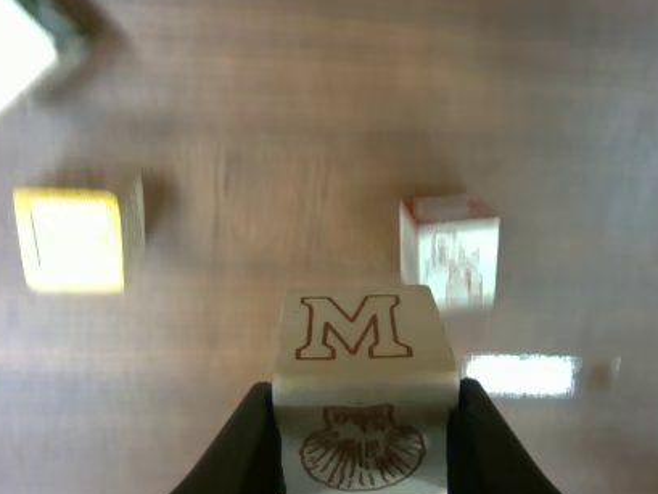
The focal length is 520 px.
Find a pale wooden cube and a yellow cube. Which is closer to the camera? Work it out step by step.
Pale wooden cube: at (366, 369), depth ≈ 8.8 cm
Yellow cube: at (79, 224), depth ≈ 15.7 cm
Comparison: 8.8 < 15.7
Closer to the camera: pale wooden cube
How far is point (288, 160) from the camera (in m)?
0.19
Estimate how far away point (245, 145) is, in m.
0.19
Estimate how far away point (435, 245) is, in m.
0.18
